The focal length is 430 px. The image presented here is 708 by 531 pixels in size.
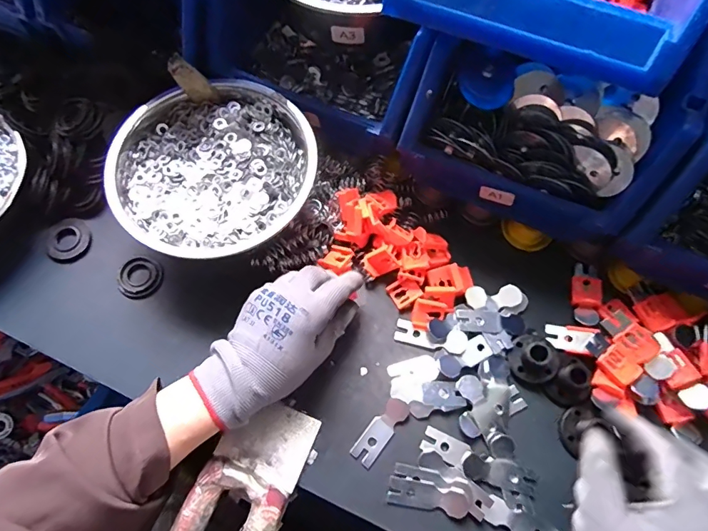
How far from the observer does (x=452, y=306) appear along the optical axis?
41.0 centimetres

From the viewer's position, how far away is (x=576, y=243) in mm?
427

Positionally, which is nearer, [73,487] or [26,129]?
[73,487]

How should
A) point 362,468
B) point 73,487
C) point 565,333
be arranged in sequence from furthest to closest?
point 565,333, point 362,468, point 73,487

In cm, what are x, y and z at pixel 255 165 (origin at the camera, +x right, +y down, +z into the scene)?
(-9.3, -9.3, 39.4)

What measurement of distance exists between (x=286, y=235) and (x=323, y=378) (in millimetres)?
143

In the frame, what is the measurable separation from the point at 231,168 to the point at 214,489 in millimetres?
274

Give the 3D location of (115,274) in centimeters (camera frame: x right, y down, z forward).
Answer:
(-23.9, 0.9, 41.4)

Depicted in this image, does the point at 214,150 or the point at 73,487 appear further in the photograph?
the point at 214,150

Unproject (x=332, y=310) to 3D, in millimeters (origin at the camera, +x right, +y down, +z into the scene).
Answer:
(-18, 36, 342)

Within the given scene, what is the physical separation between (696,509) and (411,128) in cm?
32.0

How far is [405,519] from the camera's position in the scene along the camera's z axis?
354 millimetres

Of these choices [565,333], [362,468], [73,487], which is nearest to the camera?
[73,487]

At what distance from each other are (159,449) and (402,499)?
0.653 ft

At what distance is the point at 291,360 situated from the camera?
0.325 m

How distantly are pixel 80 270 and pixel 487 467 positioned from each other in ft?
1.397

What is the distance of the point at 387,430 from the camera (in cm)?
37.5

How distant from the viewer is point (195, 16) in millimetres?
394

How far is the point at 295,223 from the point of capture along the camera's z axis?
0.430 m

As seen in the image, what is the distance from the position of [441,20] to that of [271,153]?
181mm

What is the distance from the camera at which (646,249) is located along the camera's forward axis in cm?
37.2

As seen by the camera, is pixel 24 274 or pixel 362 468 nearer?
pixel 362 468

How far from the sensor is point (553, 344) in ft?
1.340
